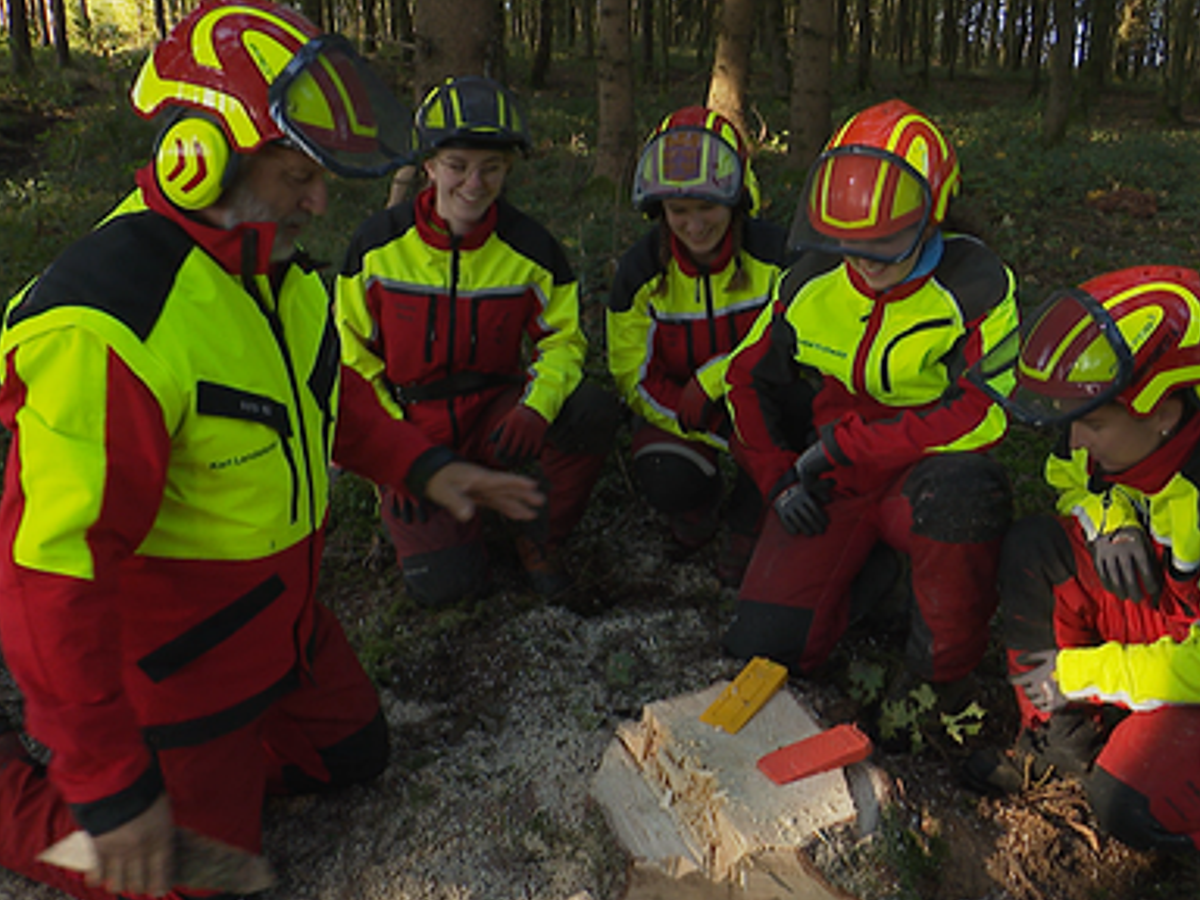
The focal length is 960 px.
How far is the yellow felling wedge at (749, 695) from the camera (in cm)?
281.6
